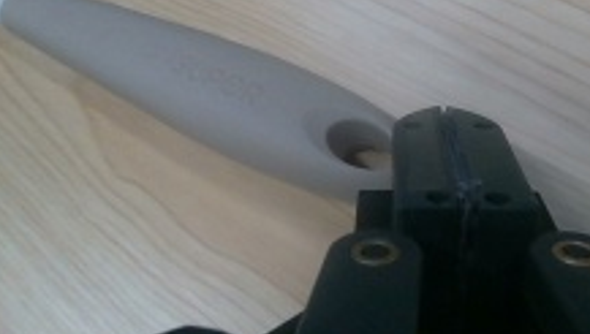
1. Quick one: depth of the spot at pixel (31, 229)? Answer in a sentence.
The spot at pixel (31, 229) sits about 0.145 m away.
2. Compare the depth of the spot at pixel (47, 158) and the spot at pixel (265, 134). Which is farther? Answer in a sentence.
The spot at pixel (47, 158) is farther.
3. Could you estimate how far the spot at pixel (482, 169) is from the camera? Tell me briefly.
Somewhere near 0.081 m.
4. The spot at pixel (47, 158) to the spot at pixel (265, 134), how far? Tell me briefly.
Estimated: 0.063 m.
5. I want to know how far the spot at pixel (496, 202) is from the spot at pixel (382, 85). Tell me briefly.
About 0.059 m apart.
